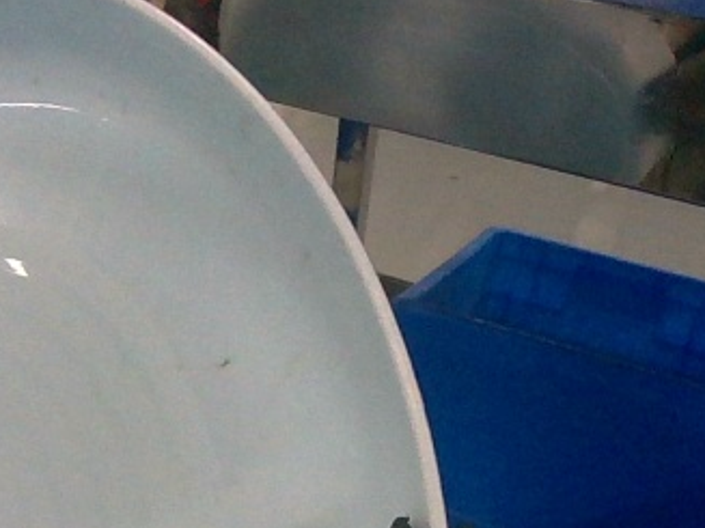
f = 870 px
What's the range from the camera to the point at (57, 513) (cm)? Round it. Answer in a sentence.
=> Along the camera's viewing axis, the point at (57, 513) is 12 cm out.
What is the distance between the camera and the point at (136, 328) (cm)? Round it. Answer in a sentence.
=> From the viewpoint of this photo, the point at (136, 328) is 13 cm away.
Not the pixel distance, the real one: how far is the point at (703, 322) from the point at (57, 513) (cm)? Round it. Answer in a sentence.
=> Taking depth into account, the point at (703, 322) and the point at (57, 513) are 99 cm apart.
What's the z-distance of the point at (703, 322) from the camera (cm)? Round it. Answer in a sentence.
=> From where the picture was taken, the point at (703, 322) is about 100 cm away.
Along the viewing direction, how far away is the point at (186, 511) (cm)? Round it. Answer in a sentence.
=> The z-distance from the camera to the point at (186, 511) is 12 cm.
From the camera's point of view, is the point at (318, 313) more than 20 cm away? (yes/no)
=> No.
